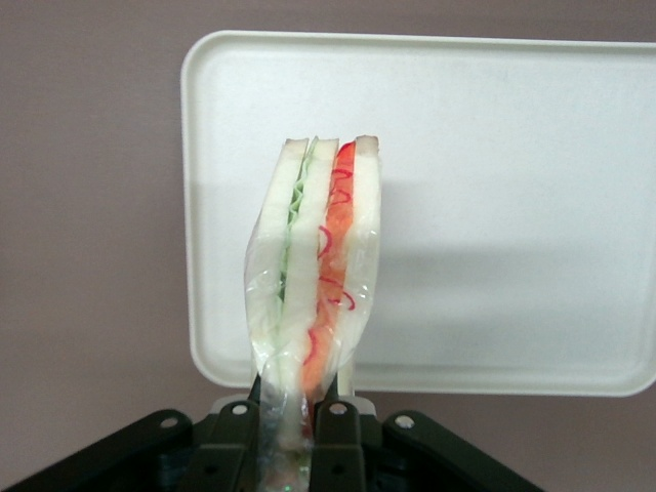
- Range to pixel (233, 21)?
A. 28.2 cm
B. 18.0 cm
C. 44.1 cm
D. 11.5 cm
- A
